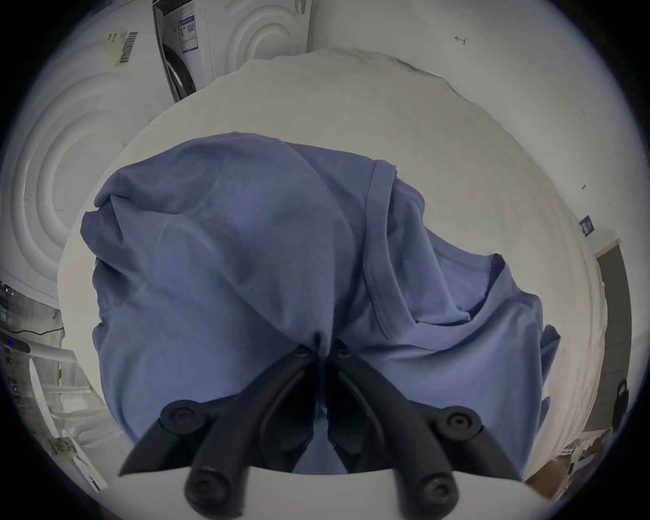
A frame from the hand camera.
camera depth of the spot at (406, 199) = 5.6 inches.
the spot at (179, 253) depth estimate = 4.8 inches.
lens-to-spot at (243, 316) distance = 5.2 inches.
